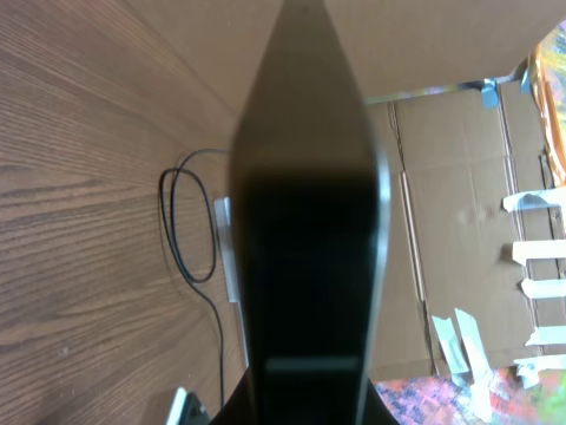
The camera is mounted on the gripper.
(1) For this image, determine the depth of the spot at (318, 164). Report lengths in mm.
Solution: 44 millimeters.
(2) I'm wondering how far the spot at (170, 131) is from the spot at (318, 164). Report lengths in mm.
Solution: 601 millimeters.
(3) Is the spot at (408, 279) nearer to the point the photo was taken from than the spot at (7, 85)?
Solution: No.
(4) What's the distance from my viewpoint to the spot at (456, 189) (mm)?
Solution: 1076 millimeters.
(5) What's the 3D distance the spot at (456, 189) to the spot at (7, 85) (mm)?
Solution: 1048 millimeters.
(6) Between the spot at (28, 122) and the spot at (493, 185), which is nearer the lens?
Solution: The spot at (28, 122).
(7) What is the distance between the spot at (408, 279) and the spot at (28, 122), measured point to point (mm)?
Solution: 996 millimeters.
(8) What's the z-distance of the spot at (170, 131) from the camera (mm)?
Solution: 606 millimeters.
